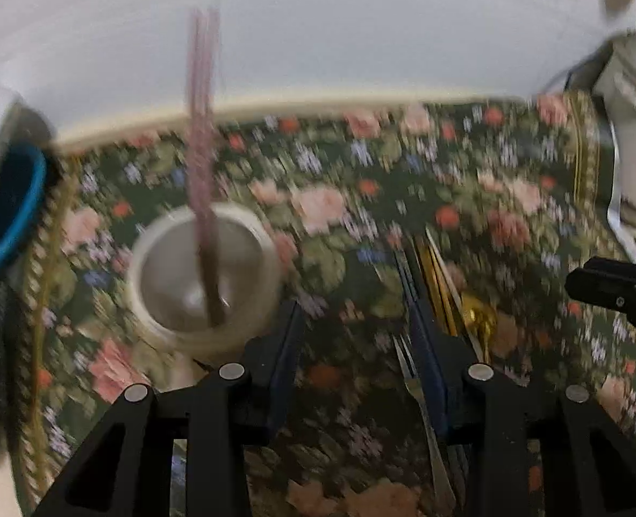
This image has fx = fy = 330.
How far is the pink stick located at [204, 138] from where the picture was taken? About 17.7 cm.
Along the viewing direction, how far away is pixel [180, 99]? About 31.5 cm.
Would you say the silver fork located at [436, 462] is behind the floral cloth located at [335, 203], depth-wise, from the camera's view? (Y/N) N.
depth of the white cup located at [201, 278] About 21.0 cm.
